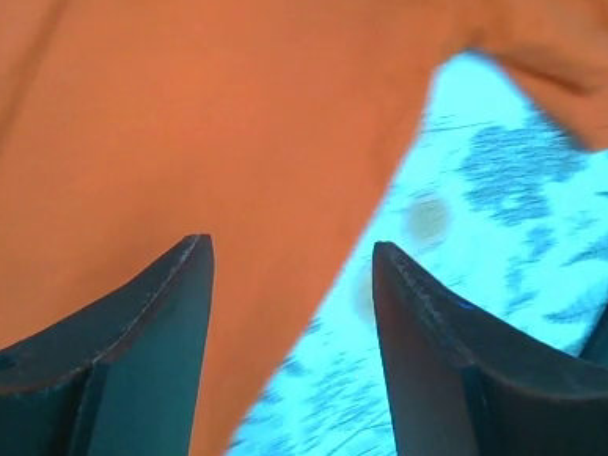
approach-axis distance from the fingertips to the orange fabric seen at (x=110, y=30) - 5.3 in
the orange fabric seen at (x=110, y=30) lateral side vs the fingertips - left
